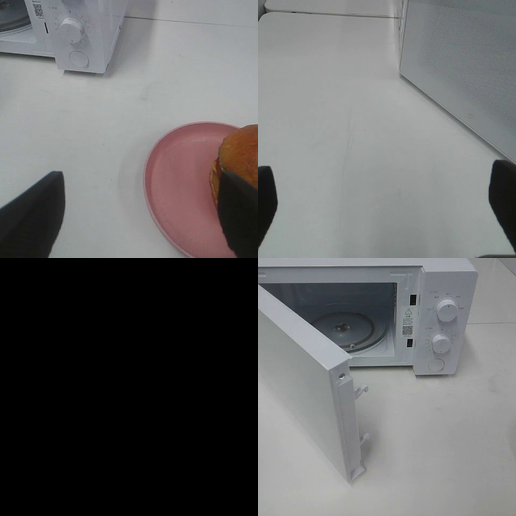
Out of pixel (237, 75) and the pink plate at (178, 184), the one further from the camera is pixel (237, 75).
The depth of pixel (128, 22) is 681 mm.
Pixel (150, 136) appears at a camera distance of 443 mm.
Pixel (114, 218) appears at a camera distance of 358 mm.
